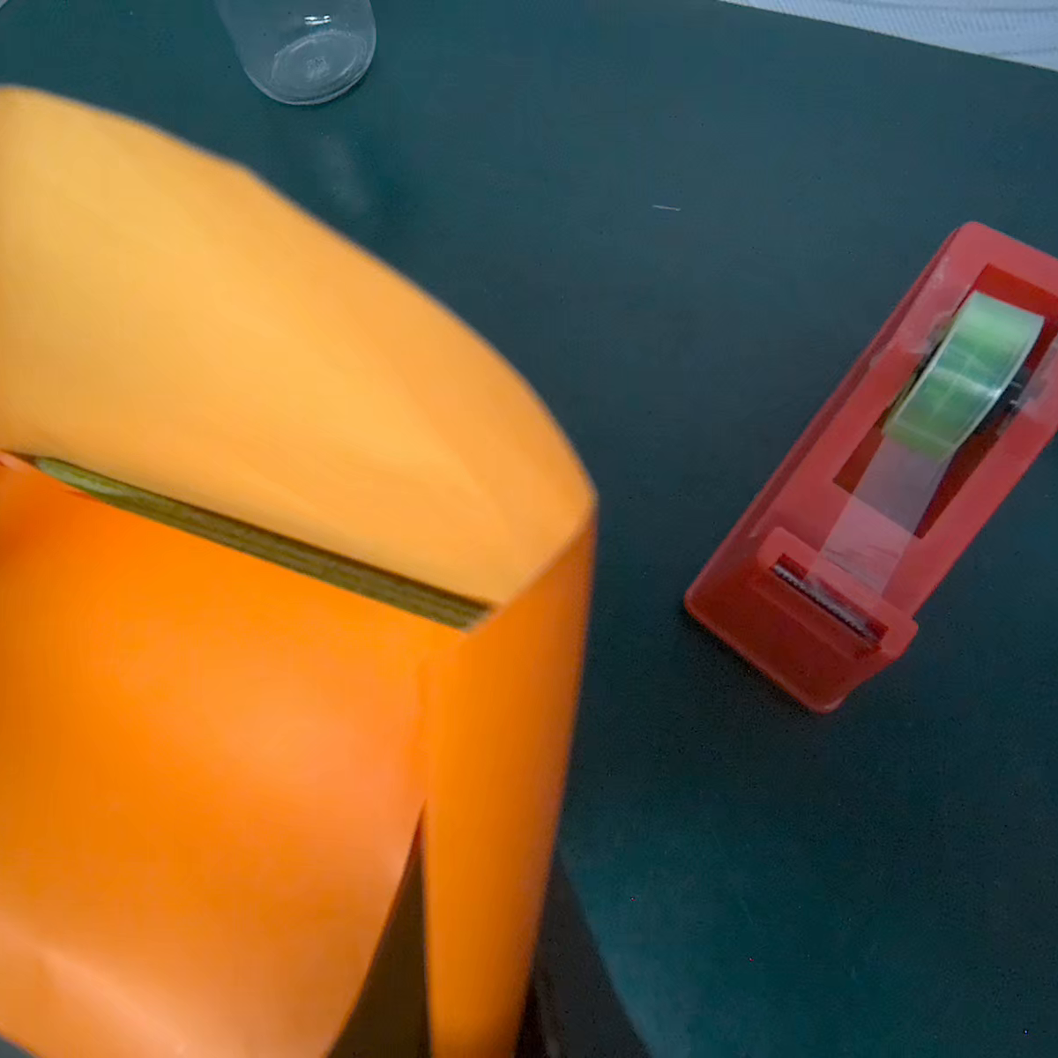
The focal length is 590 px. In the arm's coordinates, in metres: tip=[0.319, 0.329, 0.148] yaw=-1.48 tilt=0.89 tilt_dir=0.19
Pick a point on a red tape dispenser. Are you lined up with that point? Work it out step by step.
Red tape dispenser: pixel (960, 391)
Spot straight below the gripper: (518, 815)
Gap right in the image ≈ 0.137 m
Gap up in the image ≈ 0.108 m
Image right, in the arm's axes = (cos(yaw), sin(yaw)) = (cos(-1.48), sin(-1.48)) = (0.091, -0.996)
Image up, in the arm's axes = (-sin(yaw), cos(yaw)) = (0.996, 0.091)
Move = gap right × image right + gap up × image up = 0.137 × (0.091, -0.996) + 0.108 × (0.996, 0.091) = (0.120, -0.127) m
New position = tip + move = (0.319, 0.329) + (0.120, -0.127) = (0.439, 0.202) m
Distance to move = √(0.120² + (-0.127)²) = 0.175 m
Lined up (within 0.02 m)? 0.175 ≥ 0.02, so no
